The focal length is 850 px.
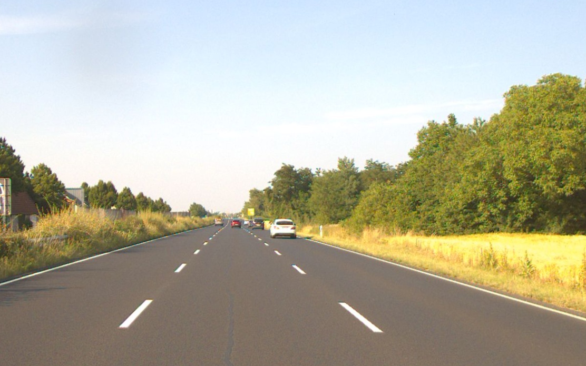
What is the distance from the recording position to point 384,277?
22022 mm

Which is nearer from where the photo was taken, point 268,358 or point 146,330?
point 268,358

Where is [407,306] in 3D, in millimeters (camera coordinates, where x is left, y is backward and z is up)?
(-1989, -14884, -2061)

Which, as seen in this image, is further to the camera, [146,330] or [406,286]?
[406,286]

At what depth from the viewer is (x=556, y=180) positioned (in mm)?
60535

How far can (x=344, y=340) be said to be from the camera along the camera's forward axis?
416 inches

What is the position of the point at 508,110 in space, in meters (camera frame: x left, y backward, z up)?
(-15.67, -63.20, 5.02)

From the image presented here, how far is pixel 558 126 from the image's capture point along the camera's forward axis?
56489 millimetres

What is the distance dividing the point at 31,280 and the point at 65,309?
6.14m

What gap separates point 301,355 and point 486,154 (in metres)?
51.6

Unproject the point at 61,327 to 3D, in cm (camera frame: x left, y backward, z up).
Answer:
(314, -1137, -187)

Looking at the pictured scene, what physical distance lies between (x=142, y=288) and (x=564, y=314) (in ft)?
27.4

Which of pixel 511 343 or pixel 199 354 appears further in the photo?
pixel 511 343

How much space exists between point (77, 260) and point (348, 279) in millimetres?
10642

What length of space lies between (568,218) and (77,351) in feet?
182

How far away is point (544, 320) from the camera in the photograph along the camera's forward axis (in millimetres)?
13179

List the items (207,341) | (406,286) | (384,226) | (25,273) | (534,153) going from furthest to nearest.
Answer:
(384,226) → (534,153) → (25,273) → (406,286) → (207,341)

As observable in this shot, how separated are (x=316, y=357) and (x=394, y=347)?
1187mm

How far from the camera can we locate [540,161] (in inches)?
2170

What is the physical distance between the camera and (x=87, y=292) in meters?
16.7

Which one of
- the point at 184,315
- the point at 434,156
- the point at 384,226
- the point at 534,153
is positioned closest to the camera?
the point at 184,315

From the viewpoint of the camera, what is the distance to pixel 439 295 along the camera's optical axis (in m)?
16.8

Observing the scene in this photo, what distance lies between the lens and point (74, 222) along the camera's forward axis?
34.1 m
